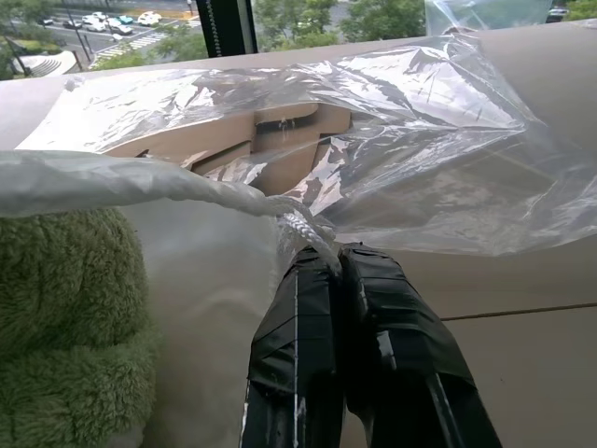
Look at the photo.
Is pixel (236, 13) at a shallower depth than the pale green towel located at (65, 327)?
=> No.
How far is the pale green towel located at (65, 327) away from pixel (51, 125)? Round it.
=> Just about 22 cm.
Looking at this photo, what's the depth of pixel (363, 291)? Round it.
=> Approximately 7 cm.
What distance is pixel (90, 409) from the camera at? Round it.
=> 9 cm from the camera.
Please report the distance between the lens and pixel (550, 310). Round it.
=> 13 cm from the camera.
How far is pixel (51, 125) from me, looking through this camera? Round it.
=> It's about 26 cm away.
